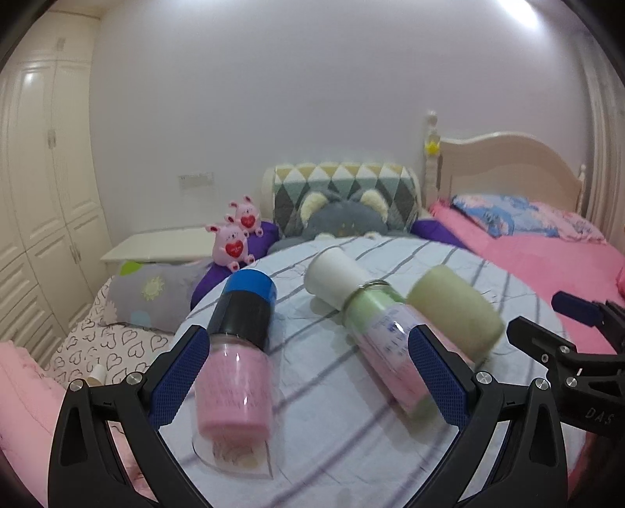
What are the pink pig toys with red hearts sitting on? A purple cushion or cloth
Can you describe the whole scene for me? It's a bedroom with pale walls, tall white cupboards on the left and a bed with pink bedding on the right. In front, an open black gripper with blue pads reaches over a round table with a light, lined cover, where a few bottles and cylindrical items sit. Behind the table are stuffed toys and a cushion with a triangle pattern.
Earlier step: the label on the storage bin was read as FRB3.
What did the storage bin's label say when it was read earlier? FRB3
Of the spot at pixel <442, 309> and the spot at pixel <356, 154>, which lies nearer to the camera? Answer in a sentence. The spot at pixel <442, 309> is closest.
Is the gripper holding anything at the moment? No, its jaws are open and don't appear to be gripping anything.
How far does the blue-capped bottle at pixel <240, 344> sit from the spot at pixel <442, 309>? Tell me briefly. Roughly 18.8 cm in a straight line.
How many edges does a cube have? Twelve
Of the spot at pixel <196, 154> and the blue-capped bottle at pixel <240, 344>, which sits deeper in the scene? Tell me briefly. Probably the spot at pixel <196, 154>.
